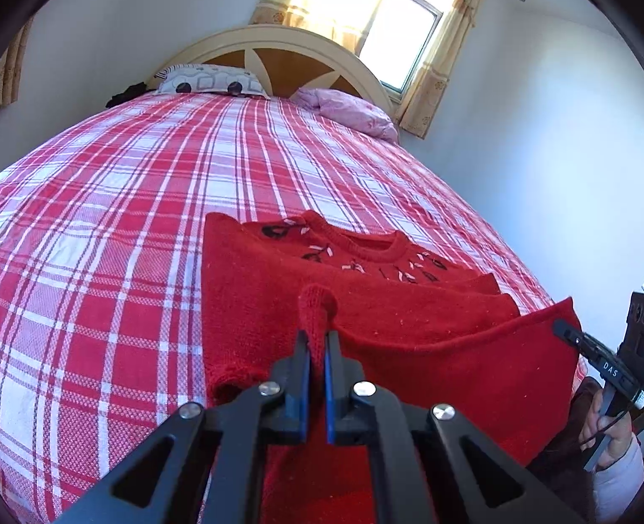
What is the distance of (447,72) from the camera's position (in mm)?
1493

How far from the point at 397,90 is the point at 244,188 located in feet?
6.670

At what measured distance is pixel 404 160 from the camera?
3.766 feet

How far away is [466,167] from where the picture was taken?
1966 mm

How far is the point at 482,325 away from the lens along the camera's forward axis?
257 mm

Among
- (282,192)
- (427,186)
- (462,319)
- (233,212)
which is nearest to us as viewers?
(462,319)

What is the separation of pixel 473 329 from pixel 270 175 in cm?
39.8

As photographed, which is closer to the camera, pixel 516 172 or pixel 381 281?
pixel 381 281

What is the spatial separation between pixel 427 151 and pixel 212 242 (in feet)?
7.660

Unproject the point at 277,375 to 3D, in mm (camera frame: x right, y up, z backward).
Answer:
(-17, -43, -90)

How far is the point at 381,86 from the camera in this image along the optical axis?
159.6cm

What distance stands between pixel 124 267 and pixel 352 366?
222mm

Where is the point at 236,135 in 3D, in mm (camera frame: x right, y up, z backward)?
(-211, 320, -567)

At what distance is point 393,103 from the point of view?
1.740 metres

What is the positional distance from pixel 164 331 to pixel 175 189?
233 millimetres

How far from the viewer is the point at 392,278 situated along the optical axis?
0.310 meters

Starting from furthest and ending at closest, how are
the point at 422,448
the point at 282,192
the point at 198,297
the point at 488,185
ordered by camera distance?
the point at 488,185 → the point at 282,192 → the point at 198,297 → the point at 422,448

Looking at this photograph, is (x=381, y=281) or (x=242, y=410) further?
(x=381, y=281)

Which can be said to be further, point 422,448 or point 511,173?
point 511,173

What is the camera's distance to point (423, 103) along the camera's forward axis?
167.2 cm

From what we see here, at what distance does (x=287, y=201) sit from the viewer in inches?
15.21

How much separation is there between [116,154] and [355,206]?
476 mm

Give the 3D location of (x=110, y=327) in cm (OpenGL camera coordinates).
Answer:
(-16.1, -4.8, -14.2)
